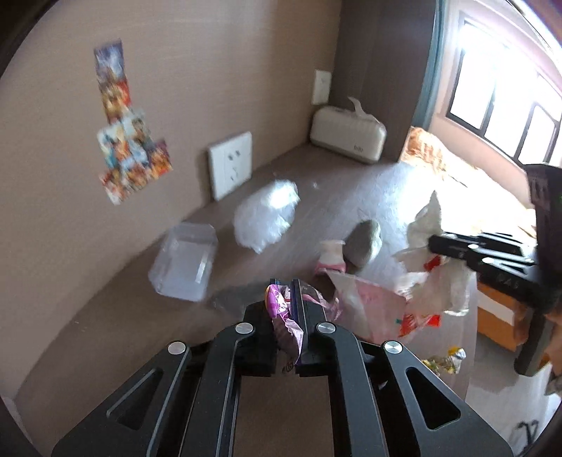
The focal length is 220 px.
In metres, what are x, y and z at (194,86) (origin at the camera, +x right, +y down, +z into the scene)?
(-0.098, -0.169, 0.189)

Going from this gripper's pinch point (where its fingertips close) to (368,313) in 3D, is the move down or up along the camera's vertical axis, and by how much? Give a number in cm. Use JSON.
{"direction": "down", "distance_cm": 2.9}

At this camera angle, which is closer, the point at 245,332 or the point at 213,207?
the point at 245,332

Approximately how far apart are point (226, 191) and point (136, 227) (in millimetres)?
151

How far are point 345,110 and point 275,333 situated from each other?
1.669ft

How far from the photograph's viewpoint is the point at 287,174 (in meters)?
0.382

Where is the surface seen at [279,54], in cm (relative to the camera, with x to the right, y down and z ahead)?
(-0.1, -29.2, 26.0)

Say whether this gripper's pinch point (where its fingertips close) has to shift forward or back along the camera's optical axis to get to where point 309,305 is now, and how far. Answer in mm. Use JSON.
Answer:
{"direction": "back", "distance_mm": 33}

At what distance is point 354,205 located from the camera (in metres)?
0.339

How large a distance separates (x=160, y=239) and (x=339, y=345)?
10.35 inches

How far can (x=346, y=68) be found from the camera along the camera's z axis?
407 millimetres

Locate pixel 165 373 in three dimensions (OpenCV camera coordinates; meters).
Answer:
(-0.038, 0.045, 0.053)

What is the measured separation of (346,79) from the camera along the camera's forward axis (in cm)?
42.8

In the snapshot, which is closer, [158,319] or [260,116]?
[158,319]

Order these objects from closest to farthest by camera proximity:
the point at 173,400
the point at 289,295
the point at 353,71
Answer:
the point at 173,400 → the point at 289,295 → the point at 353,71

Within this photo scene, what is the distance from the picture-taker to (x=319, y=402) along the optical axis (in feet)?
0.477

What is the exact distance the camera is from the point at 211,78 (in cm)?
20.1

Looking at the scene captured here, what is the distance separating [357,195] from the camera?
14.06 inches

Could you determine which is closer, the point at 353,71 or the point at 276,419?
the point at 276,419

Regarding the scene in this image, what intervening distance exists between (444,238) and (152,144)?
309 millimetres

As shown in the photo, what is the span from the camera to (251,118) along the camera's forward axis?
11.89 inches

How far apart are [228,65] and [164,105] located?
103mm

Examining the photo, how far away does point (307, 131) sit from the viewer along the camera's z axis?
481mm

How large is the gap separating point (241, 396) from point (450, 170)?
5.954 feet

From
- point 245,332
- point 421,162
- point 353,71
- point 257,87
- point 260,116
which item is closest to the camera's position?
point 245,332

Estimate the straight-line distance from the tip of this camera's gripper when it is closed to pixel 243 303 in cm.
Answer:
9.5

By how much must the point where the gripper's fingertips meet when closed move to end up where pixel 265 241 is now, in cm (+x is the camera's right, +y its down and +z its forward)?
(-1.6, -2.8, 10.0)
